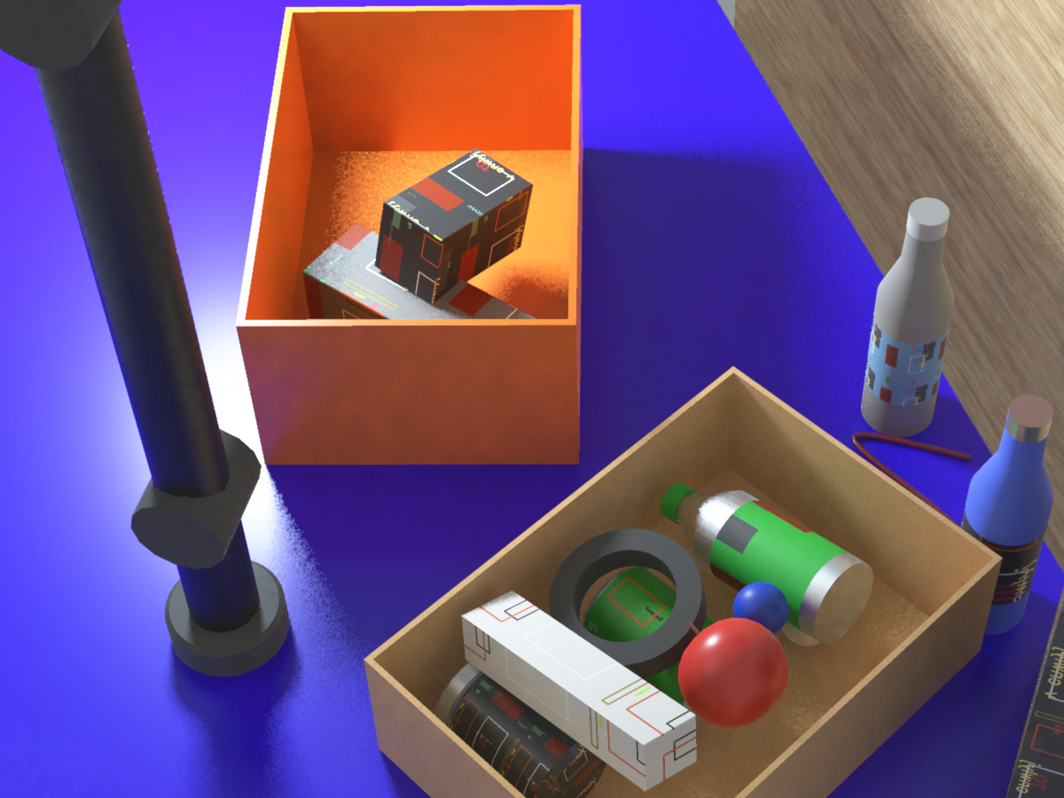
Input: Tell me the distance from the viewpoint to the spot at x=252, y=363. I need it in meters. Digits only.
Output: 1.61
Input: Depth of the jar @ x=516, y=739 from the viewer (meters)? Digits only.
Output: 1.44
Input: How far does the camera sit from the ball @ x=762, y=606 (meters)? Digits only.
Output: 1.47
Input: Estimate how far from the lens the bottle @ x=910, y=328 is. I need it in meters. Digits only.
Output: 1.60
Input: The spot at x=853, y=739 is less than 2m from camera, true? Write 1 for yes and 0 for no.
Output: 1
